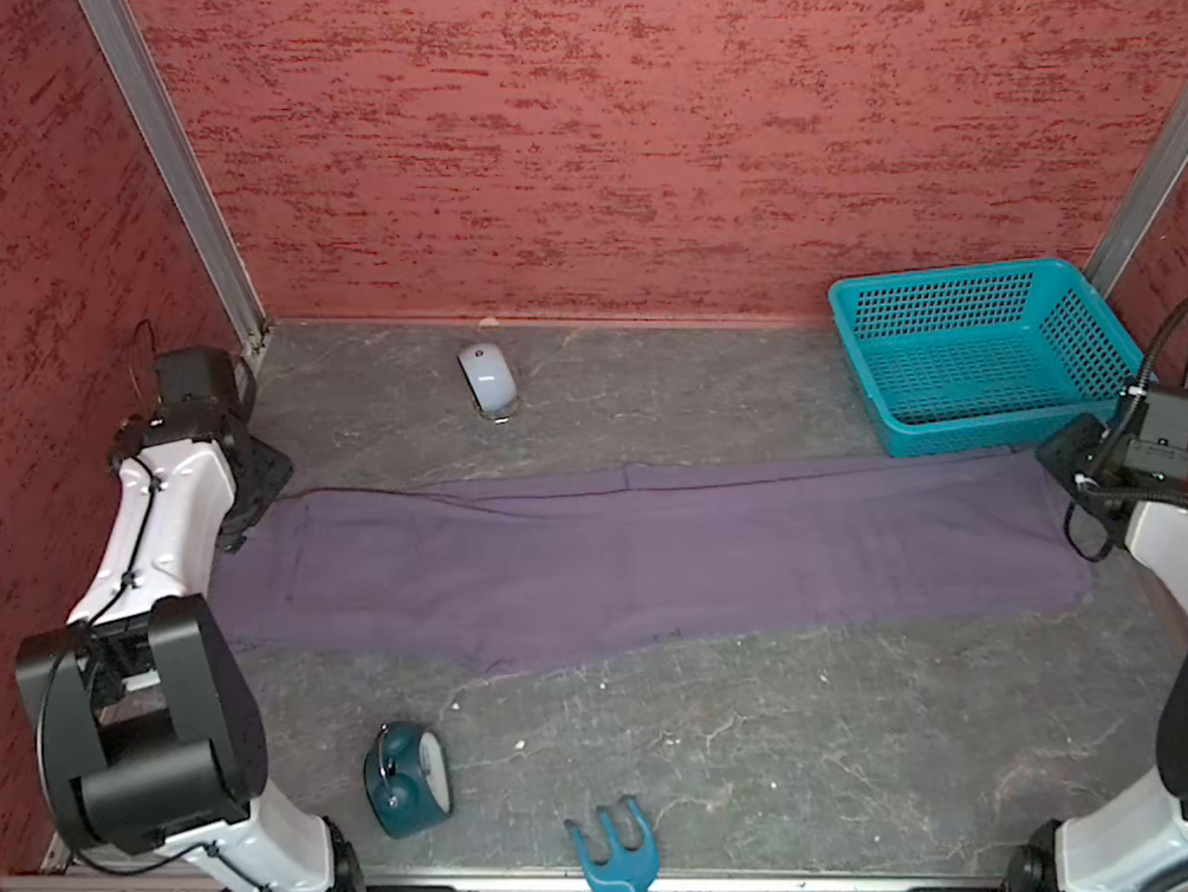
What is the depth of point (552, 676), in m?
0.910
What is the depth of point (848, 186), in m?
1.084
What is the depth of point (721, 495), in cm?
106.1
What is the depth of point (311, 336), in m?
1.232
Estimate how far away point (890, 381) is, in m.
1.177
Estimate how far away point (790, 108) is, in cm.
99.6
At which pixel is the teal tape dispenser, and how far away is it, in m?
(409, 786), 0.764 m
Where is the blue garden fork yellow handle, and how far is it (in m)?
(629, 876), 0.766 m
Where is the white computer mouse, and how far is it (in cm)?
(484, 364), 108.0 cm
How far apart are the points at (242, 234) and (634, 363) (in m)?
0.559
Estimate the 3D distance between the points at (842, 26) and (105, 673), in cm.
88.7
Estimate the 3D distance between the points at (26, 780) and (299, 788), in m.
0.250
